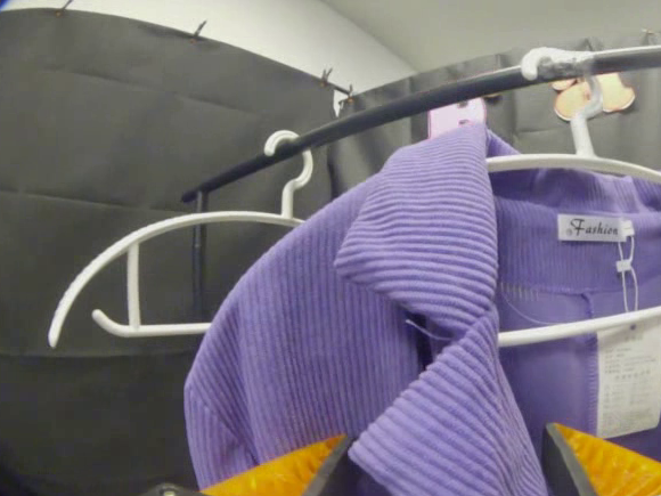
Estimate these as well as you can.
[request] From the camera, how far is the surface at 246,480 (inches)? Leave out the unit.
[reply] 3.7
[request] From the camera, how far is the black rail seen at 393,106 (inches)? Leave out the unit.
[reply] 10.1
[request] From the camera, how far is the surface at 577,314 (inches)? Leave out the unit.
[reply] 6.1
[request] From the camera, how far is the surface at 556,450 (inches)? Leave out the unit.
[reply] 3.7
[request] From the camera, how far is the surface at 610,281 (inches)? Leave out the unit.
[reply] 6.2
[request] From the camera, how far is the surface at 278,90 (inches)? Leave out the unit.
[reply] 48.8
